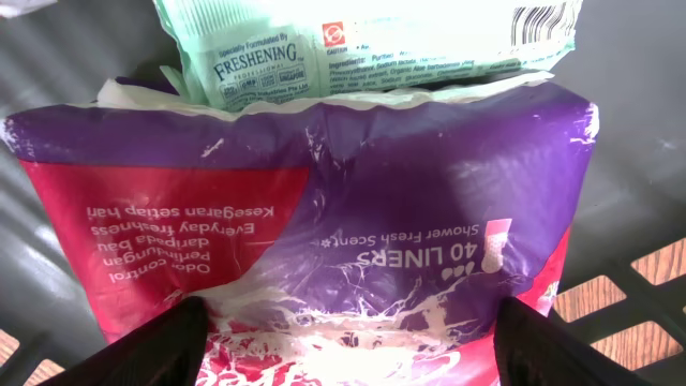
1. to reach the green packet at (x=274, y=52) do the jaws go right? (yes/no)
no
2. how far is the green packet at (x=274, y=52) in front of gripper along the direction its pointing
20 millimeters
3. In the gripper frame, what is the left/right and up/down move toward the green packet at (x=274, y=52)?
left by 16 millimeters, then up by 66 millimeters
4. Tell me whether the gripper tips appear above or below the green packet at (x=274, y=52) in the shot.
below
